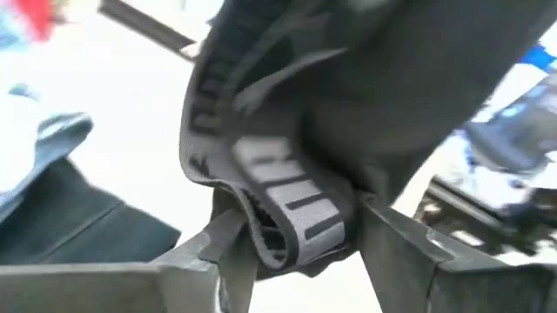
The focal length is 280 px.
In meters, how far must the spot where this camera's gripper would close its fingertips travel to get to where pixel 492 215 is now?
0.550

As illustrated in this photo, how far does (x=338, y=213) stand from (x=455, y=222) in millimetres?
512

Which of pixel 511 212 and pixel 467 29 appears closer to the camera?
pixel 467 29

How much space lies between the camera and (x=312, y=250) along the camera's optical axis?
84 millimetres

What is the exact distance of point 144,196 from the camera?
30.3 cm

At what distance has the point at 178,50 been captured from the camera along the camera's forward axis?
58.1cm

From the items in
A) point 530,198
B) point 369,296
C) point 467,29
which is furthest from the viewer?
point 530,198

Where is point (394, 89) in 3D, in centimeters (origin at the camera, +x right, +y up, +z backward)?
(3.7, 2.3, -9.1)

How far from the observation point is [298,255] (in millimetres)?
80

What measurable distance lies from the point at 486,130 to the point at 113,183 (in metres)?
2.518

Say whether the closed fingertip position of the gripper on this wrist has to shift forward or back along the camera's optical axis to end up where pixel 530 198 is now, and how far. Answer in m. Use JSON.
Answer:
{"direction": "forward", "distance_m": 0.370}

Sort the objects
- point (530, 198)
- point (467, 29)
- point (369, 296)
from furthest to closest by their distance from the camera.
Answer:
point (530, 198)
point (369, 296)
point (467, 29)

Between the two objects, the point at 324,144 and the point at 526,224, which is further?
the point at 526,224

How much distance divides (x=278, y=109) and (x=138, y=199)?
259 millimetres

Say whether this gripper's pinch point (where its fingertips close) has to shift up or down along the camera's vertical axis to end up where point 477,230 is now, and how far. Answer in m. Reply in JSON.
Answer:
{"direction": "down", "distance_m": 0.109}

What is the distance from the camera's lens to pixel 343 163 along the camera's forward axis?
0.104 m

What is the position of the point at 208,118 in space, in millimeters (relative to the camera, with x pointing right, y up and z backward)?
(-25, 14, -95)

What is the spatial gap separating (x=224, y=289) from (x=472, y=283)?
4.8 centimetres

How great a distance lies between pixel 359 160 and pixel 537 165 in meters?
2.739

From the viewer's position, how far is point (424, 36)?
0.269 feet

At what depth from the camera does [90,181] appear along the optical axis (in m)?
0.293

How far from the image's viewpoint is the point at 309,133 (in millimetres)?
100

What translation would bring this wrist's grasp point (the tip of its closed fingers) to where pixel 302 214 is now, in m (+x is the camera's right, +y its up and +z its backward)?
(-0.004, 0.003, 0.025)

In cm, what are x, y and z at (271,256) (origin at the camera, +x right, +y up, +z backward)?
(-0.3, -3.0, -8.5)

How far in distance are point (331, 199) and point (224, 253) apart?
4.5cm

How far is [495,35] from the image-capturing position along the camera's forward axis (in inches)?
3.15
